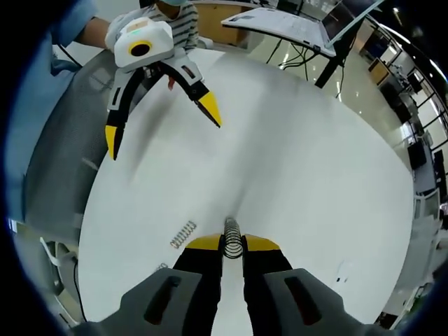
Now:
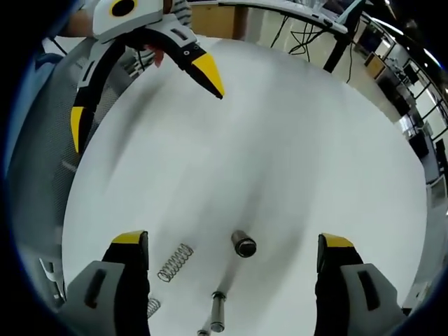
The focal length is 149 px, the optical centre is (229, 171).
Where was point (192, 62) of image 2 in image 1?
[199, 100]
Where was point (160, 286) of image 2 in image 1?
[171, 251]
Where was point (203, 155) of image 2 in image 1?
[205, 163]
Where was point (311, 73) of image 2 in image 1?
[301, 91]
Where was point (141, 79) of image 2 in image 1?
[154, 93]
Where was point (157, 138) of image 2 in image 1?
[172, 148]
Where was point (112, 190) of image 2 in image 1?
[137, 185]
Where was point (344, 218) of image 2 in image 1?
[307, 215]
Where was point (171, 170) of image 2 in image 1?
[183, 172]
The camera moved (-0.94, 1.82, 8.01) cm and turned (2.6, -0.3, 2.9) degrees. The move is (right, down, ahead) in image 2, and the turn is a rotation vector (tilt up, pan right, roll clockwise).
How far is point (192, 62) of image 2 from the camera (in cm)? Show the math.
In image 1: (199, 100)
Lens distortion: too large to triangulate
Depth ≈ 10.9 cm
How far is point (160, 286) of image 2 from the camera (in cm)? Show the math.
In image 1: (171, 251)
Lens distortion: too large to triangulate
Depth ≈ 11.6 cm
